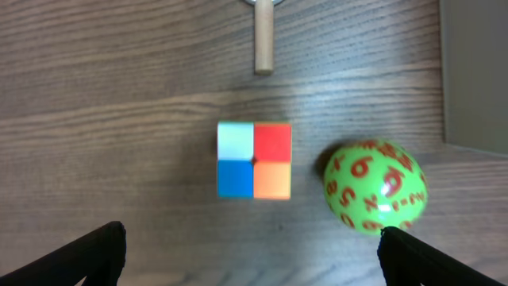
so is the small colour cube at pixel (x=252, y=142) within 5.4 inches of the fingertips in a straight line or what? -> yes
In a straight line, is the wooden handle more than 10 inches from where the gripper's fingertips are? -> no
